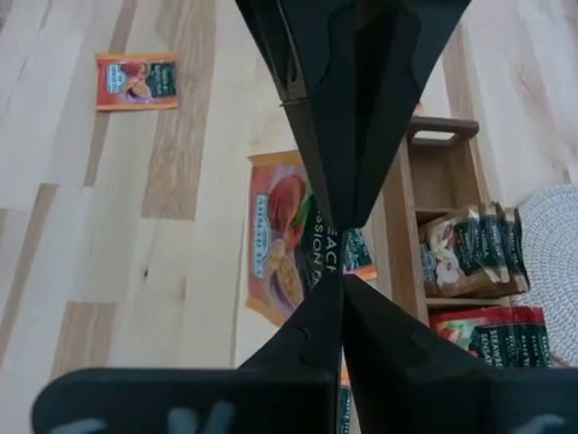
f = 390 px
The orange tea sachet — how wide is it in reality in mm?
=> about 73 mm
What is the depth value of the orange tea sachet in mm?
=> about 386 mm
